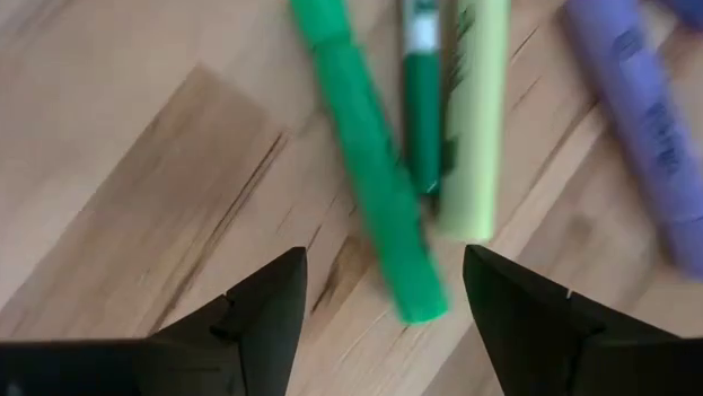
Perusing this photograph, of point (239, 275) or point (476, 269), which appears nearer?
point (476, 269)

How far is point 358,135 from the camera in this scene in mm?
120

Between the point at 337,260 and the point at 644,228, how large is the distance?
0.405 feet

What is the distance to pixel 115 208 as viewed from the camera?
0.115 metres

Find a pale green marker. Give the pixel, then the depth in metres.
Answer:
(474, 119), 0.119 metres

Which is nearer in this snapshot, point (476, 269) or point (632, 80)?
point (476, 269)

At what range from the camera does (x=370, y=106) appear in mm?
121

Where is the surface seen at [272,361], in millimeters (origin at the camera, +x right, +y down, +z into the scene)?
(-16, 34, 75)

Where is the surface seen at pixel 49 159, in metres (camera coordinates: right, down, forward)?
(-0.093, -0.012, 0.113)

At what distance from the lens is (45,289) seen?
4.43 inches

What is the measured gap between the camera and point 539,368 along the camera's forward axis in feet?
0.228

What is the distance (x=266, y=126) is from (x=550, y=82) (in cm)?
10.7

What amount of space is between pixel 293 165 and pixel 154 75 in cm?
5.3

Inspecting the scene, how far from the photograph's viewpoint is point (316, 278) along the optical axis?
125mm

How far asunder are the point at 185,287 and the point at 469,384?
0.105 m

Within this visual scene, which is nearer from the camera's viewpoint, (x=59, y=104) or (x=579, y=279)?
(x=59, y=104)

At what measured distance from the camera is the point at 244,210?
0.121 metres

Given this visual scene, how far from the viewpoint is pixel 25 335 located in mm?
112
